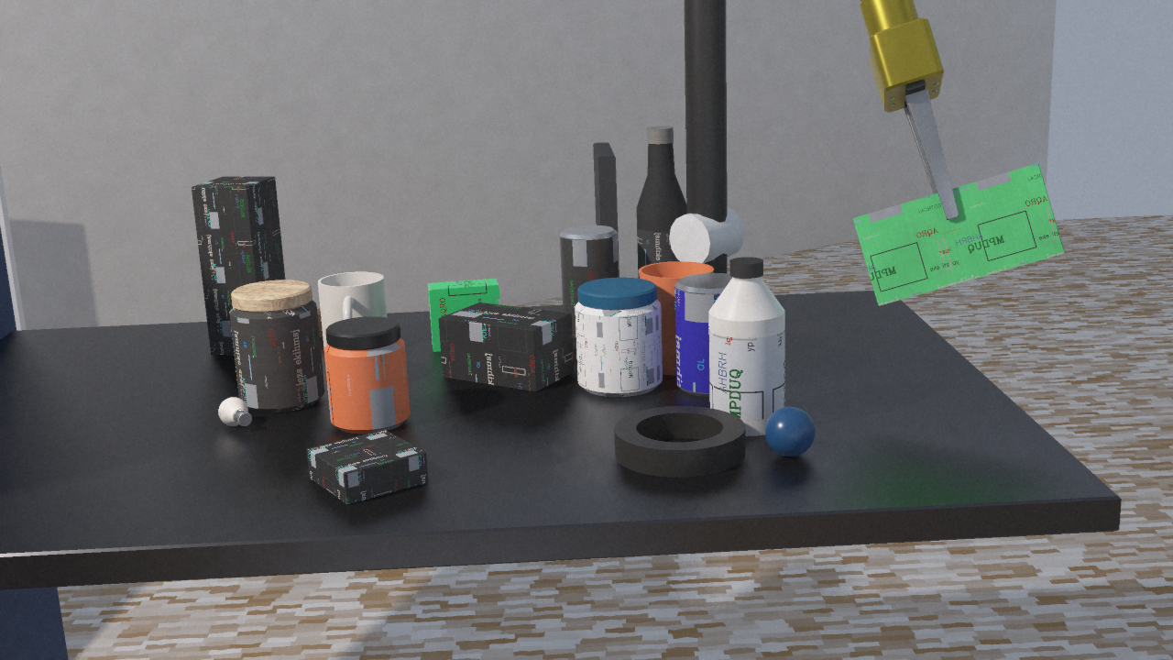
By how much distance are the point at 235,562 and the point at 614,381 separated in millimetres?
435

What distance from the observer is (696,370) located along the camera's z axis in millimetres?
1308

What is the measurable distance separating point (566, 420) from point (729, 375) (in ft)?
0.555

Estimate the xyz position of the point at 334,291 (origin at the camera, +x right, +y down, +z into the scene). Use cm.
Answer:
(-28.0, -4.3, 147.7)

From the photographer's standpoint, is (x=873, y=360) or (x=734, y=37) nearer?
(x=873, y=360)

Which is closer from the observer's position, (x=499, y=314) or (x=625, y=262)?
(x=499, y=314)

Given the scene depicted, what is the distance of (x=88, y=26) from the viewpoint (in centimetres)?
395.7

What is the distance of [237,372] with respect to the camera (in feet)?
4.337

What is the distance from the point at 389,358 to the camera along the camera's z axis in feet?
4.048

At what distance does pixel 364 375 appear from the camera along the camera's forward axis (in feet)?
4.023

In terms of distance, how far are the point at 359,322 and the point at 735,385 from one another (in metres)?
0.360

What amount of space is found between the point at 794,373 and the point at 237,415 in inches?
22.01

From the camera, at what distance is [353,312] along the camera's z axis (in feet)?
4.859

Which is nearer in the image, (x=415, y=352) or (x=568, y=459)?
(x=568, y=459)

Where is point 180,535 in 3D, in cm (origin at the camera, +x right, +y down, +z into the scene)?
(-31.5, 16.0, 103.6)

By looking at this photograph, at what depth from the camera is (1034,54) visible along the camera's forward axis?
6.265 metres

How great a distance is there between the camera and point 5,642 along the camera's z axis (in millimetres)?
1602
